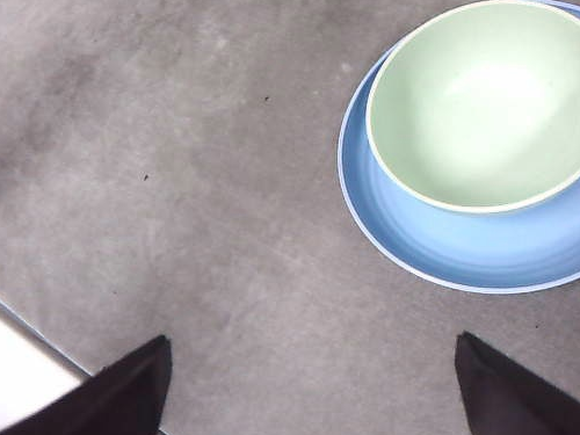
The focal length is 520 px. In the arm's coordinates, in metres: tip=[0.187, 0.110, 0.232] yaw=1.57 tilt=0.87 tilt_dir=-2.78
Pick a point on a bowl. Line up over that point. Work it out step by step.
Bowl: pixel (490, 104)
Spot straight below the gripper: (451, 419)
Error right in the image ≈ 0.047 m
Error up in the image ≈ 0.203 m
Image right, in the arm's axes = (cos(yaw), sin(yaw)) = (cos(1.57), sin(1.57)) = (0.001, 1.000)
Image up, in the arm's axes = (-sin(yaw), cos(yaw)) = (-1.000, 0.001)
Move = error right × image right + error up × image up = 0.047 × (0.001, 1.000) + 0.203 × (-1.000, 0.001) = (-0.203, 0.047) m
New position = tip + move = (0.187, 0.110) + (-0.203, 0.047) = (-0.016, 0.157) m
Distance to move = √((-0.203)² + 0.047²) = 0.208 m
Lined up before the move (within 0.02 m)? 0.208 ≥ 0.02, so no
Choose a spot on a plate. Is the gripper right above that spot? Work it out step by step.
Plate: pixel (536, 252)
Spot straight below the gripper: (451, 419)
Error right in the image ≈ 0.060 m
Error up in the image ≈ 0.093 m
Image right, in the arm's axes = (cos(yaw), sin(yaw)) = (cos(1.57), sin(1.57)) = (0.001, 1.000)
Image up, in the arm's axes = (-sin(yaw), cos(yaw)) = (-1.000, 0.001)
Move = error right × image right + error up × image up = 0.060 × (0.001, 1.000) + 0.093 × (-1.000, 0.001) = (-0.093, 0.060) m
New position = tip + move = (0.187, 0.110) + (-0.093, 0.060) = (0.094, 0.170) m
Distance to move = √((-0.093)² + 0.060²) = 0.111 m
Lined up (within 0.02 m)? 0.111 ≥ 0.02, so no
